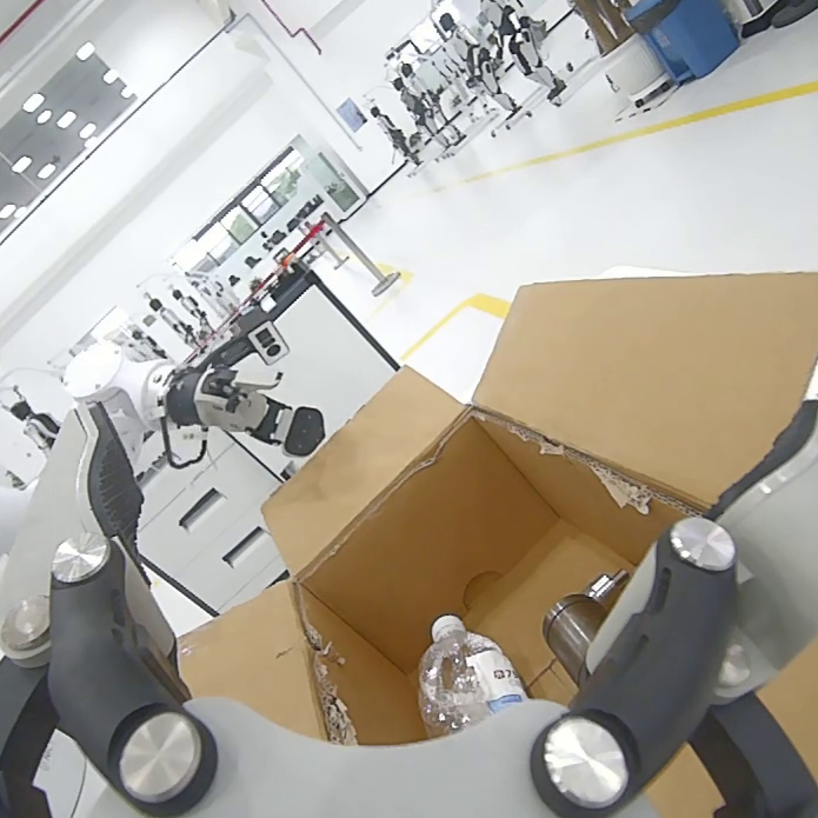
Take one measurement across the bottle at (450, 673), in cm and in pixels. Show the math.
True size ≈ 7.4 cm
Opposite edges: (419, 689), (501, 649)
Apparent size = √((501 − 419)² + (689 − 649)²) = 91 px
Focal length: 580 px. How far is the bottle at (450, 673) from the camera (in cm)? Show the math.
Depth = focal length × true size / apparent size = 580 × 7.4 / 91 = 47.2 cm
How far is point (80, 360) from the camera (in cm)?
63.0
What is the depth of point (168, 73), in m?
5.668
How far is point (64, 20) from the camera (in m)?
5.295
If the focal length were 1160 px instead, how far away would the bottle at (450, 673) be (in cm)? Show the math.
Depth = focal length × true size / apparent size = 1160 × 7.4 / 91 = 94.3 cm
